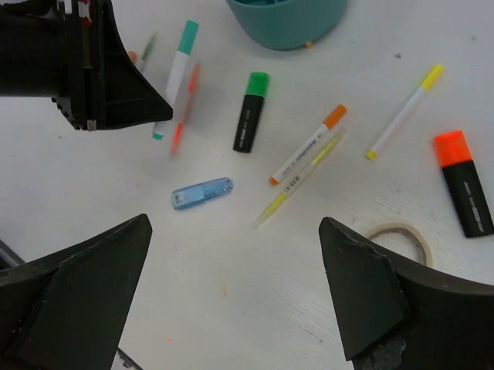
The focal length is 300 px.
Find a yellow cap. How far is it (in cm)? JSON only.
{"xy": [429, 80], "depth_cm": 32.2}
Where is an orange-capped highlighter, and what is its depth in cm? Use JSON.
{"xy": [460, 175], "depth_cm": 28.8}
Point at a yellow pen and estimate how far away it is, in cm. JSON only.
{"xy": [299, 179], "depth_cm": 35.2}
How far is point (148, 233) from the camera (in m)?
0.150
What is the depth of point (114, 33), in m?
0.231
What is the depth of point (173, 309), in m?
0.386
